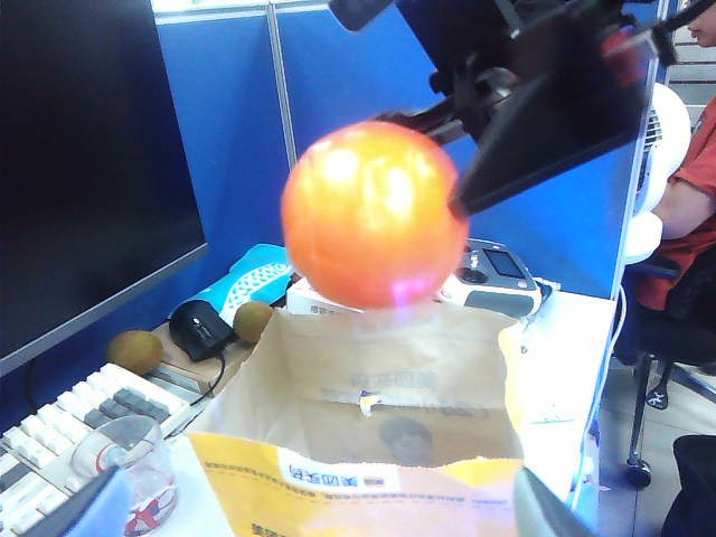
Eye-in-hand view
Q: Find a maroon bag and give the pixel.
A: Maroon bag not visible.
Q: Which one is more in the foreground, the spot at (148,214) or the spot at (74,197)?
A: spot at (74,197)
Q: Between the spot at (172,260) and the glossy orange at (375,214), how far is it? Report lengths in cm. Leave out the unit.
A: 49.3
Q: Where in the image do you see a yellow paper bag, and how far from the camera (in cm)?
A: (380,415), 32.8 cm
